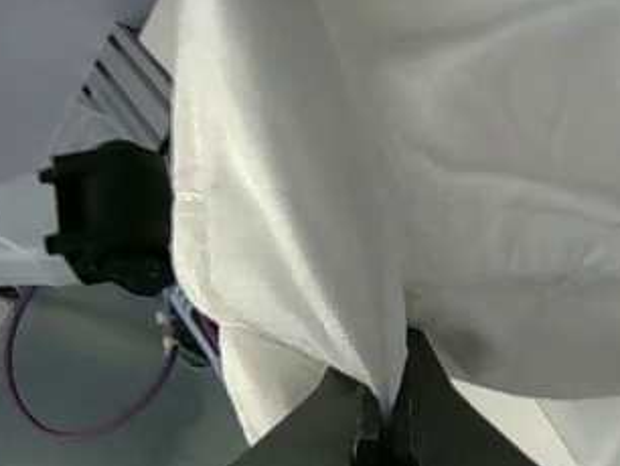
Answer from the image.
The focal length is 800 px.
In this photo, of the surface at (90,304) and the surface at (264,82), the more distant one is the surface at (90,304).
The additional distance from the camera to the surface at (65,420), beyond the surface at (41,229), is 0.26 meters.
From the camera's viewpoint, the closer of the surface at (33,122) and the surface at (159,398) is the surface at (159,398).
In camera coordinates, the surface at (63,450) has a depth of 0.75 meters.
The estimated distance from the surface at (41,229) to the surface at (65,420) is 0.32 meters.
